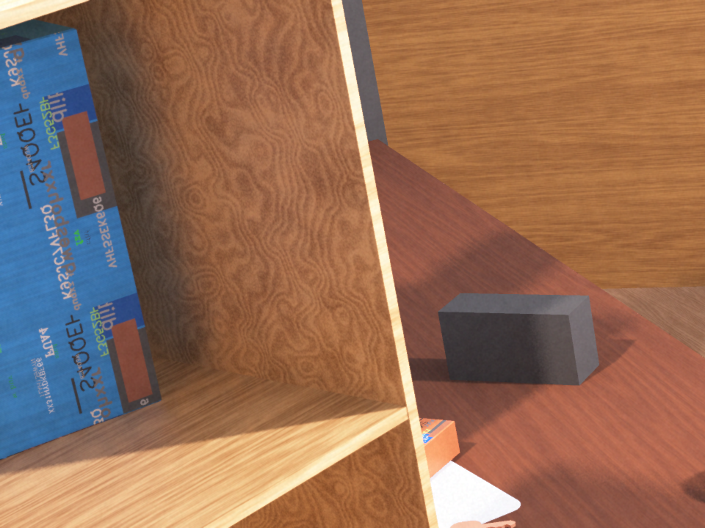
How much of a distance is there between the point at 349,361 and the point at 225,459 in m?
0.081

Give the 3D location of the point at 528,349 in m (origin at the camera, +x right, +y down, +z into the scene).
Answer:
(0.142, 0.069, 1.504)

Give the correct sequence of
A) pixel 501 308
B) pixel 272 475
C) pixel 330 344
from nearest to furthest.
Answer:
pixel 272 475 < pixel 330 344 < pixel 501 308

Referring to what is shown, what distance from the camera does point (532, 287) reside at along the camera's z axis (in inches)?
68.14

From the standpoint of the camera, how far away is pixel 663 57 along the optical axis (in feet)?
13.734

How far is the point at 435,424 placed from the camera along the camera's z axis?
1.400m

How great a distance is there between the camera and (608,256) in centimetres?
441.6

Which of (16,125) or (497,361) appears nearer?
(16,125)

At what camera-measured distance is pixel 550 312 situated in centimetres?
148.5

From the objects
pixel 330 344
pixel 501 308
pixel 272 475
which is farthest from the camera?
pixel 501 308

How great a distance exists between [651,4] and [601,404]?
2.830 meters

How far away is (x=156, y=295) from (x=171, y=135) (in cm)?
10.1

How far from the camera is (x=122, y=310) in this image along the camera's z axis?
0.927 m

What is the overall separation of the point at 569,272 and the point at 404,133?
278.6cm

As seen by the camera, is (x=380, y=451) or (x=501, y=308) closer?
(x=380, y=451)

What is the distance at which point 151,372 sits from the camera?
94.1cm

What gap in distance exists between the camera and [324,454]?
33.33 inches

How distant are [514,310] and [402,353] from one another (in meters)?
0.638

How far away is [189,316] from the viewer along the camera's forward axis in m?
0.976

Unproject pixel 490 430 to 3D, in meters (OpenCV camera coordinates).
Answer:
(0.107, 0.129, 1.441)

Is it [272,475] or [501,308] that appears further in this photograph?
[501,308]

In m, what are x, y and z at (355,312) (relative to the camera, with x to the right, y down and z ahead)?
(0.001, 0.023, 0.884)
